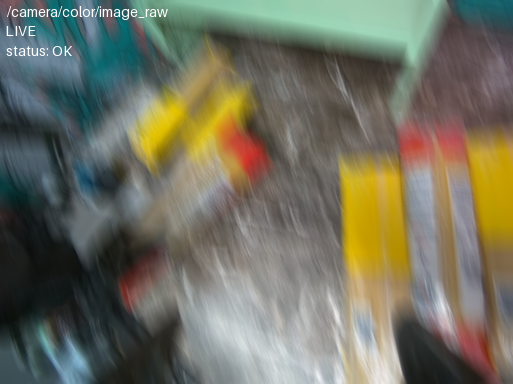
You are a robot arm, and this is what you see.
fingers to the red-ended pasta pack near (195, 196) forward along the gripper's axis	8.7 inches.
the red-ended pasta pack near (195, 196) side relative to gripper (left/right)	Left.
